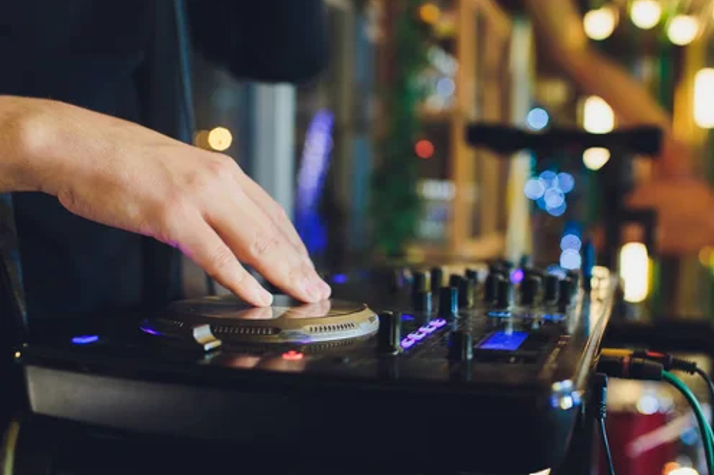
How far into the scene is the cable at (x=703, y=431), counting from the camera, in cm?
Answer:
96.2 centimetres.
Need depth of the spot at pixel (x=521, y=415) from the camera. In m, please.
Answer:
0.723 metres.
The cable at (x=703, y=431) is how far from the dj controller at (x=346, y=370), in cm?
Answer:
36.1 centimetres.
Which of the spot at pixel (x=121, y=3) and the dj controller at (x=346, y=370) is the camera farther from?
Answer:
The spot at pixel (x=121, y=3).
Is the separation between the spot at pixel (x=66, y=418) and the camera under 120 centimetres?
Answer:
Yes.
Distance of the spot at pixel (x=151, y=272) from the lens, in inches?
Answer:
45.8 inches.
